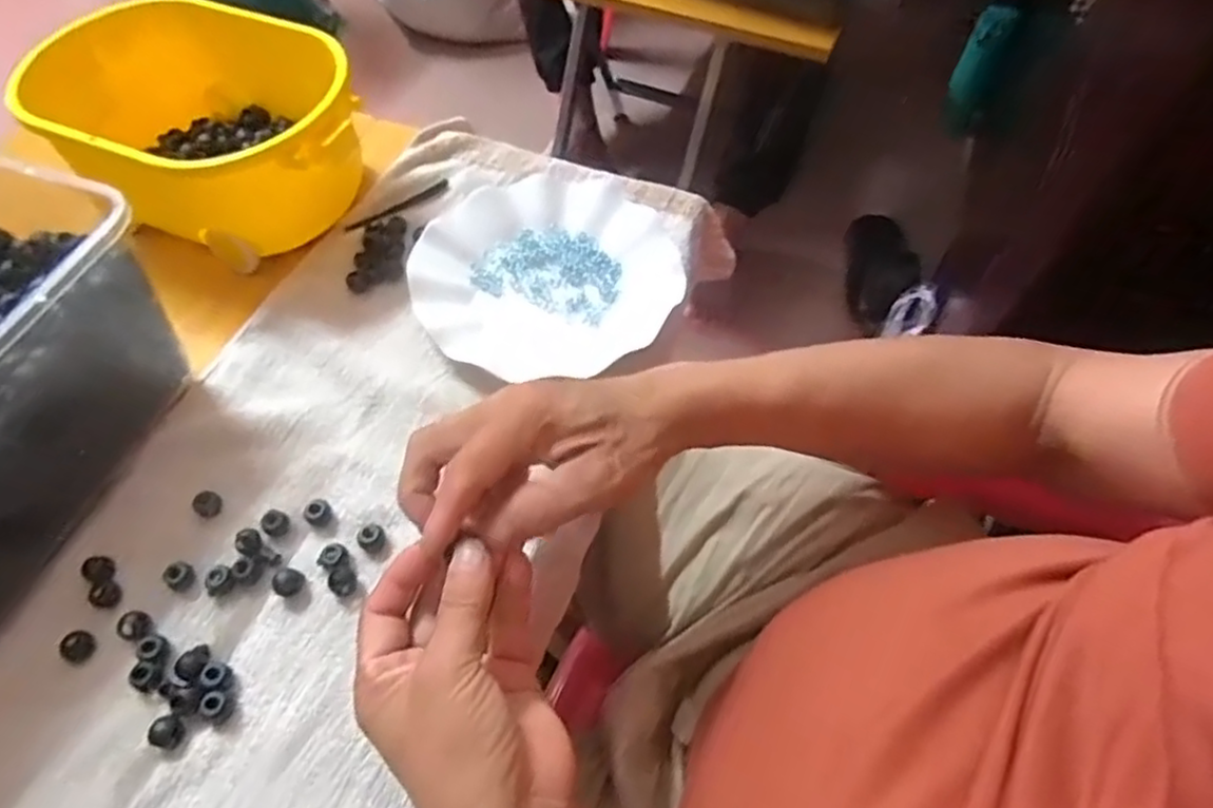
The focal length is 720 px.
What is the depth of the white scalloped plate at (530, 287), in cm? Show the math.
Edge pixels: (406, 274), (688, 274)
Physical size: about 20.0 cm
Size in pixels = 688 - 406 = 282 px
Depth = focal length * physical size / size in pixels = 720 * 20.0 / 282 = 51.1 cm
